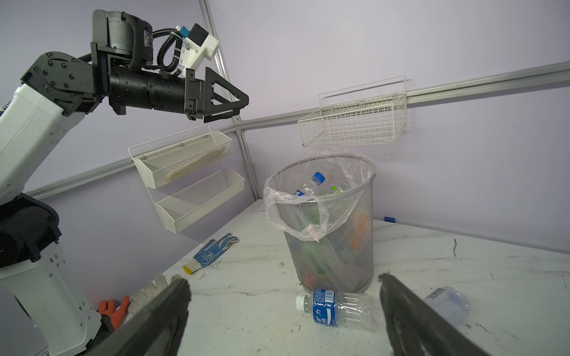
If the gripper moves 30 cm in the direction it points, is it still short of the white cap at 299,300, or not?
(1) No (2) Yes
(1) No
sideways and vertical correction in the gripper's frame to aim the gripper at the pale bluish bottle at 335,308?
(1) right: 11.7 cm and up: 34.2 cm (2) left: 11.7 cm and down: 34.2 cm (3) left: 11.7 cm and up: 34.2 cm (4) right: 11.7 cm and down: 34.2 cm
(4) right: 11.7 cm and down: 34.2 cm
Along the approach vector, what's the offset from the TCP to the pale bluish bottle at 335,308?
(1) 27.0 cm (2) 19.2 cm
(2) 19.2 cm
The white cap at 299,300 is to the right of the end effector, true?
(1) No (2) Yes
(2) Yes
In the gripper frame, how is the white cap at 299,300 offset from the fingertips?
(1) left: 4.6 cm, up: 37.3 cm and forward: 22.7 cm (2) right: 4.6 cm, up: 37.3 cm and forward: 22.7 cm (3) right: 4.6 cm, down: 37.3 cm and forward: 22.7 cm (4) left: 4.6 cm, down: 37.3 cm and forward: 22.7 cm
(3) right: 4.6 cm, down: 37.3 cm and forward: 22.7 cm
